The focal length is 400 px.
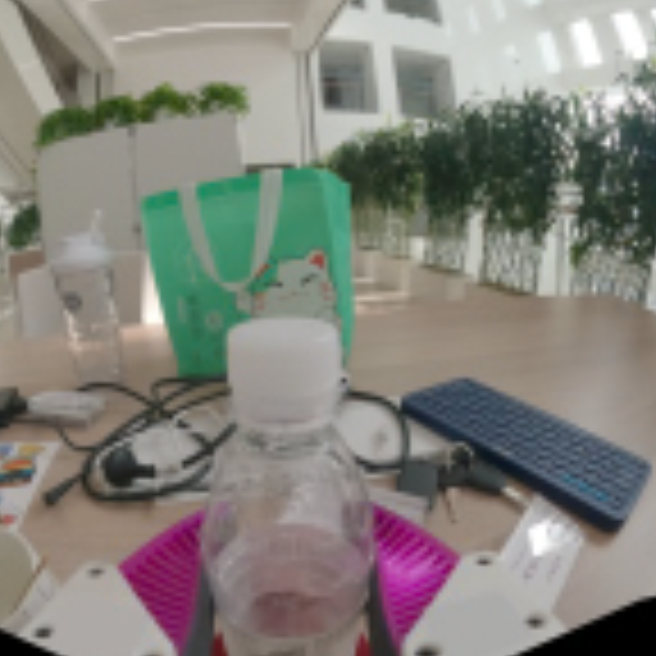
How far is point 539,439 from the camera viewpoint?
1.082 ft

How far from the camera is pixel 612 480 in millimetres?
255

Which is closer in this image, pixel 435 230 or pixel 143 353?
pixel 143 353

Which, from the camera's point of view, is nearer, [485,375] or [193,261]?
[193,261]

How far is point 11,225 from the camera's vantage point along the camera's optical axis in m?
2.340

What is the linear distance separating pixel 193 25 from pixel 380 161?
5893 mm

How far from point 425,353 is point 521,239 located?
2491 mm

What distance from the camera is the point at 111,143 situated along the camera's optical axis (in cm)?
228.9

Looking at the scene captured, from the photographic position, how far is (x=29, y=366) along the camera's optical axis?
55.3 cm

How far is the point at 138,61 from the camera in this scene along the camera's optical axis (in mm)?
6153

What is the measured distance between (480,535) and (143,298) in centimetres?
84.1

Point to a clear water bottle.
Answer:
(289,498)

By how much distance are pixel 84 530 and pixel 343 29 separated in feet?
28.340

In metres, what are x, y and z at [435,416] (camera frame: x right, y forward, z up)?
(0.108, 0.379, -0.086)

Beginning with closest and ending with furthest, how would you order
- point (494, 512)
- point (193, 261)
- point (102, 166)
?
point (494, 512) < point (193, 261) < point (102, 166)

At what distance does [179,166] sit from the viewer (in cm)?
247.9

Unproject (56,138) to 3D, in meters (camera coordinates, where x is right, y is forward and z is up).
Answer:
(-1.936, 2.166, 1.450)

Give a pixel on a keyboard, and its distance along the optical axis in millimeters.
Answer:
(526, 444), 324 millimeters

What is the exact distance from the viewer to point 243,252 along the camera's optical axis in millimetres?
456
